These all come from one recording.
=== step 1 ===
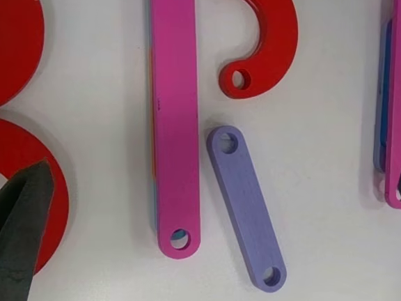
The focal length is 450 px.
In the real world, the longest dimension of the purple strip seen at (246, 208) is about 8.8 cm.
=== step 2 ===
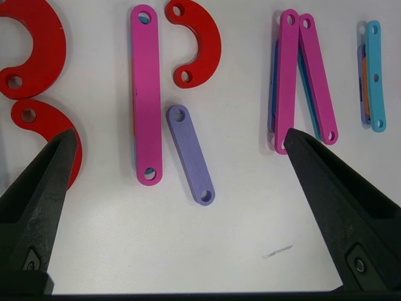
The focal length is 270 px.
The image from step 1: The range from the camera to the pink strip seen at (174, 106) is 19.9 cm.
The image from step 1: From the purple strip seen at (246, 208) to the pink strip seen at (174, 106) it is 6.1 cm.
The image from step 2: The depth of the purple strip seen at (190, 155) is 21.8 cm.
